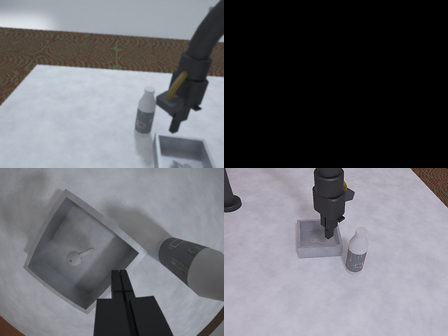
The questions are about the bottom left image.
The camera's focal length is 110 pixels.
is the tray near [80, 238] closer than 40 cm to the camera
Yes
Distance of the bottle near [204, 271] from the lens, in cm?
Approximately 7.4 cm
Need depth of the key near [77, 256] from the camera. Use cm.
Approximately 17.6 cm
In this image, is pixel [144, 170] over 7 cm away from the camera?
Yes
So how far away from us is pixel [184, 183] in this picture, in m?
Approximately 0.154 m
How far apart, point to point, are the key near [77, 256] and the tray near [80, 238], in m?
Approximately 0.031 m
